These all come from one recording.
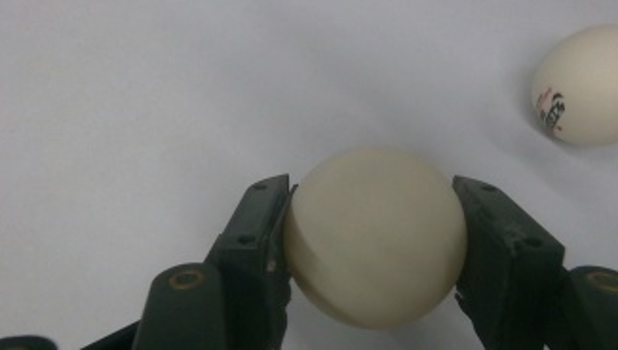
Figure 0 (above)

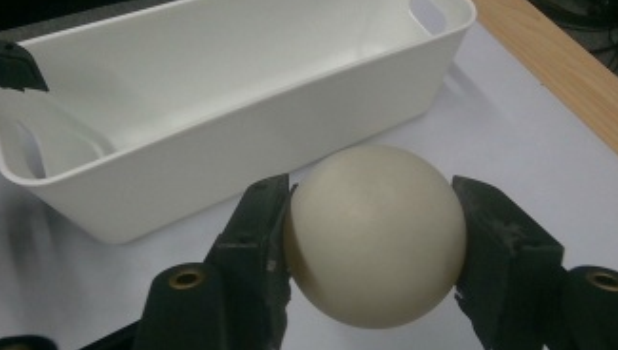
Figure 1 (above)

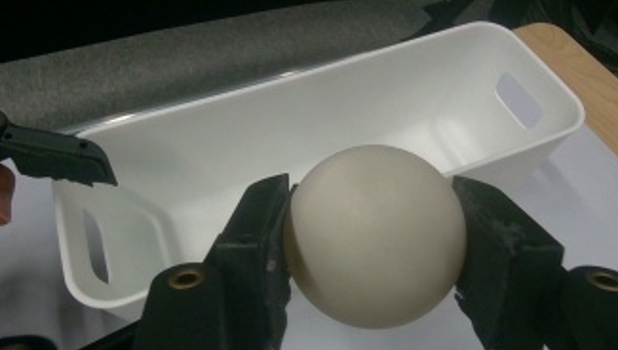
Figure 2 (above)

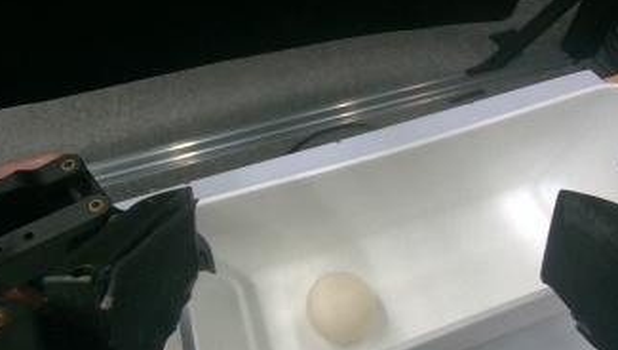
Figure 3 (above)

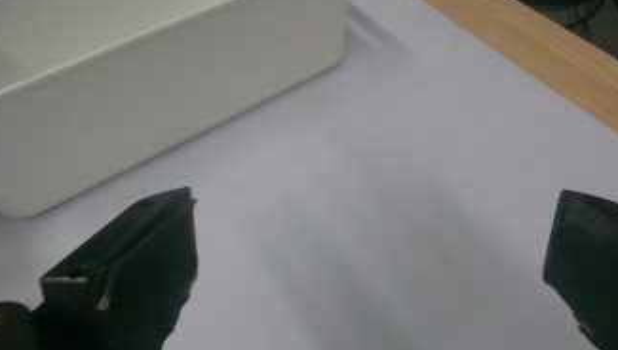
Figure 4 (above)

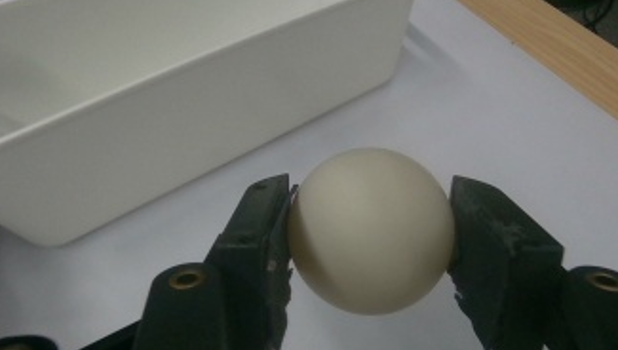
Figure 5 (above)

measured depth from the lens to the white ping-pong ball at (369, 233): 8.8 cm
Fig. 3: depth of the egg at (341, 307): 26.2 cm
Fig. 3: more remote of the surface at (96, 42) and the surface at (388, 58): the surface at (388, 58)
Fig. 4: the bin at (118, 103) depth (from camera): 24.5 cm
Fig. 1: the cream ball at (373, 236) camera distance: 8.0 cm
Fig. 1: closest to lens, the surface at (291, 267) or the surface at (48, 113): the surface at (291, 267)
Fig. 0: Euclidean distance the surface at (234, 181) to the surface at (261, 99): 3.5 cm
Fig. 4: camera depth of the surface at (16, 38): 27.8 cm
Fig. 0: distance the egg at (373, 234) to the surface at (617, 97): 10.1 cm
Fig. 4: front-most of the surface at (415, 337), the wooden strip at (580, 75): the surface at (415, 337)
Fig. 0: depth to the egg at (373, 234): 8.0 cm
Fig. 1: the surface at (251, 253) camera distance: 7.3 cm
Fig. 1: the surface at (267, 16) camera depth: 29.5 cm
